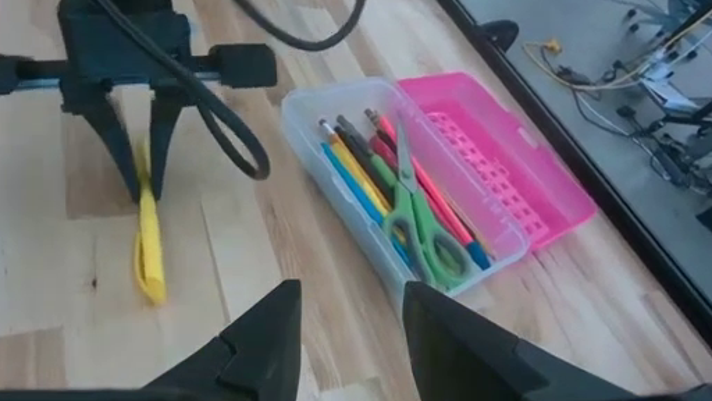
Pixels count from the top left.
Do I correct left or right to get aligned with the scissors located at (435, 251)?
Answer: right
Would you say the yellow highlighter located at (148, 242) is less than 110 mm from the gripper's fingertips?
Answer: no
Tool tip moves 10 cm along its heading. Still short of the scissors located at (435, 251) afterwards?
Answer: yes
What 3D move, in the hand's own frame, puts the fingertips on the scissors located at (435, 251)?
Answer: 88 mm right, 93 mm down, 233 mm forward
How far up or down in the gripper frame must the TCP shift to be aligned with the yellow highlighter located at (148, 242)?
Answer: 59 mm down
